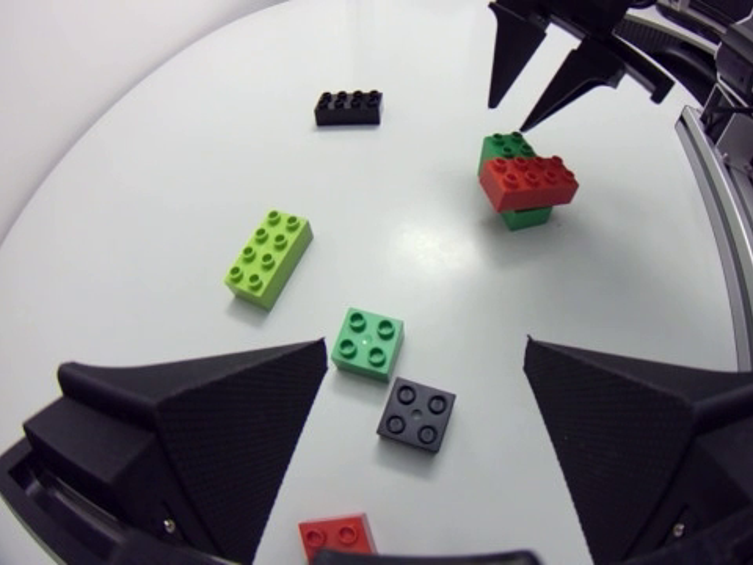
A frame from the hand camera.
[request] Who's closer to the camera, the small green brick at pixel (367,341) or the small red brick at pixel (334,539)?
[reply] the small red brick
[request] Report the point-to-point distance between the small red brick at pixel (334,539) and the dark square brick at pixel (418,415). No need to be exact. Spell it out.
[reply] eight centimetres
[request] Not the length, the width: how wide is the small green brick at pixel (367,341)? No need to be exact. Spell it out.
[reply] three centimetres
[request] the depth at the dark square brick at pixel (418,415)? No need to be exact. Spell it out.
[reply] sixteen centimetres
